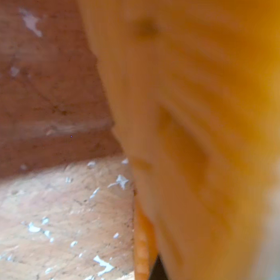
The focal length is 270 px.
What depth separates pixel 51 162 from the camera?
10.8 cm

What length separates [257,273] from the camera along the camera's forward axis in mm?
71

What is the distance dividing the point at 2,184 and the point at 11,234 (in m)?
0.022

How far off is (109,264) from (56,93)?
94 mm

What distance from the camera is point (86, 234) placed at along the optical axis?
0.441ft

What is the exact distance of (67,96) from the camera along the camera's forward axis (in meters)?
0.097

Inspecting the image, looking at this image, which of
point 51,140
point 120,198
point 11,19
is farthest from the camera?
point 120,198

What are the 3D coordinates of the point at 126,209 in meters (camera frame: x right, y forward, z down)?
(-0.005, 0.138, 0.030)

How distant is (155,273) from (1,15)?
80 millimetres

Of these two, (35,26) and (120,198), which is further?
(120,198)

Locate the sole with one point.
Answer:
(229, 76)

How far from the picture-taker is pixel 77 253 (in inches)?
5.44

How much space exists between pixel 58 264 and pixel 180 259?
0.260ft

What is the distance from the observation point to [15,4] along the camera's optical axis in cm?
7.8

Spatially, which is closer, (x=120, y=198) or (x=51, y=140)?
(x=51, y=140)

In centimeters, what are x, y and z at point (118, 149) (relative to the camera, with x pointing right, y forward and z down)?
(-0.8, 11.8, 0.3)

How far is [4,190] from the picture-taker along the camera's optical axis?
106mm

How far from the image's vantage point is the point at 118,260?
0.154 metres
